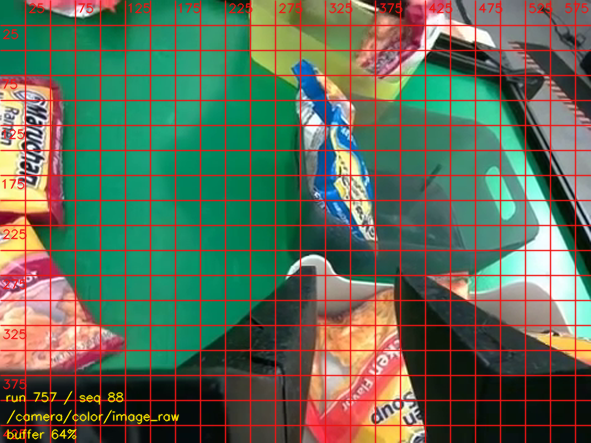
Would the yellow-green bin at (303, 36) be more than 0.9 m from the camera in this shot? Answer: No.
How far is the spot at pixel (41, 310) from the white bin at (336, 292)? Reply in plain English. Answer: Estimated: 0.170 m.
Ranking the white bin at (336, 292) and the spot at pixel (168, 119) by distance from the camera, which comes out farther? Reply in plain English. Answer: The farther one is the spot at pixel (168, 119).
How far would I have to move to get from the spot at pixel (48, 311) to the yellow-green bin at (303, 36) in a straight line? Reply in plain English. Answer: It's about 0.329 m.
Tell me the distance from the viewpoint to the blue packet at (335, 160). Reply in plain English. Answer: Roughly 0.251 m from the viewpoint.
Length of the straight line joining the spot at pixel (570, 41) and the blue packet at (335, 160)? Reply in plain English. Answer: Approximately 4.082 m.
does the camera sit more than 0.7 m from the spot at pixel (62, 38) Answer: No.
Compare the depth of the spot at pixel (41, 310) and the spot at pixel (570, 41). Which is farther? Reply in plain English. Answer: Looks like the spot at pixel (570, 41).
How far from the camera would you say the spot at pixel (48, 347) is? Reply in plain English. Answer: Its depth is about 0.227 m.
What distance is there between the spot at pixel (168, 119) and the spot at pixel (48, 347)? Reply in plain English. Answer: Around 0.224 m, point to point.
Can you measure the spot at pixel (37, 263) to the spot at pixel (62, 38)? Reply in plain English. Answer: Estimated: 0.268 m.
